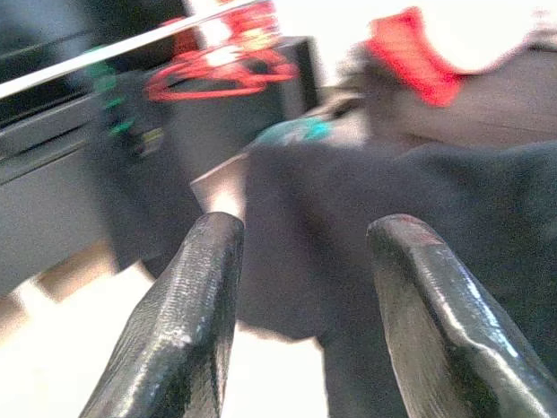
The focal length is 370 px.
Distance from camera to the surface at (x=543, y=20) minus distance to the surface at (x=444, y=254): what is it?
1024 mm
Is the gap between the camera and the surface at (x=82, y=364) smaller than 2200 mm? Answer yes or no.
yes
Compute the depth of the surface at (x=483, y=25) in camera coordinates.
1038 mm
